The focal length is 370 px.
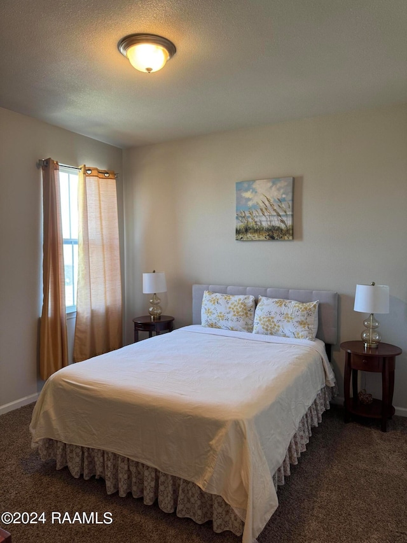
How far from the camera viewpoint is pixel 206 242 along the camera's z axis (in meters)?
4.16

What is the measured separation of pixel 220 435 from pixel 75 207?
3.09 metres

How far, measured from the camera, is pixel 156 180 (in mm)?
4441

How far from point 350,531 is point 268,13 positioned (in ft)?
8.96

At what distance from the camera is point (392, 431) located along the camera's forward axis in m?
2.94

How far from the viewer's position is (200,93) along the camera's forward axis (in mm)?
2939

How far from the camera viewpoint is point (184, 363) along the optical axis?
2611 mm

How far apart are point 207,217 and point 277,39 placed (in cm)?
213

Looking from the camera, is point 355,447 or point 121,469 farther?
point 355,447

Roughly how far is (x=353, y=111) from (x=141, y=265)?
112 inches

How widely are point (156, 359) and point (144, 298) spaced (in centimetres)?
201

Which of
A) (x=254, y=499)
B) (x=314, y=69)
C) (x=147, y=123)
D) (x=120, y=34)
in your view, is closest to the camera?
(x=254, y=499)

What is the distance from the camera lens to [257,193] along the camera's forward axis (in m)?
3.79

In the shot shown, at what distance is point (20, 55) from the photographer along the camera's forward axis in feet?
7.66

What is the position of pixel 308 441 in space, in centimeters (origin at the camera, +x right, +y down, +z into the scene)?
(77, 124, 270)

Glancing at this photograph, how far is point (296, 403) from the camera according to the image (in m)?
2.38

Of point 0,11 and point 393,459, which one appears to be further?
point 393,459

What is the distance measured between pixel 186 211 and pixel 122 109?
133 cm

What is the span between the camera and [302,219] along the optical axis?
3.61m

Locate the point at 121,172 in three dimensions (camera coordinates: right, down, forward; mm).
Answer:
(-1030, -1251, 4652)

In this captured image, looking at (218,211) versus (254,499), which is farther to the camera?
(218,211)

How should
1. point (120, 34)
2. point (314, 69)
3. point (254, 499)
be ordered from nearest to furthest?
point (254, 499), point (120, 34), point (314, 69)

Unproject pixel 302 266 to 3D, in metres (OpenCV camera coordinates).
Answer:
(0.97, -0.05, 3.63)
